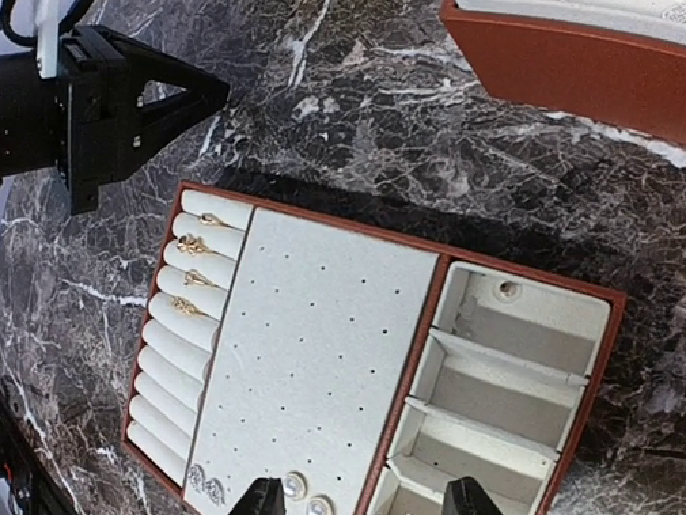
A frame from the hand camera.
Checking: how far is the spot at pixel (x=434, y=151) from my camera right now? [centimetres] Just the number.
18.4
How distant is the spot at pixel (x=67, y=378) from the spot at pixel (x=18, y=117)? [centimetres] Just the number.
24.9
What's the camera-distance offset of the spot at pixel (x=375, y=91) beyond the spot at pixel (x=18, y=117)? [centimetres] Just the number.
4.8
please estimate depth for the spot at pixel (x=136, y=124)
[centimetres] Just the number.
19.9
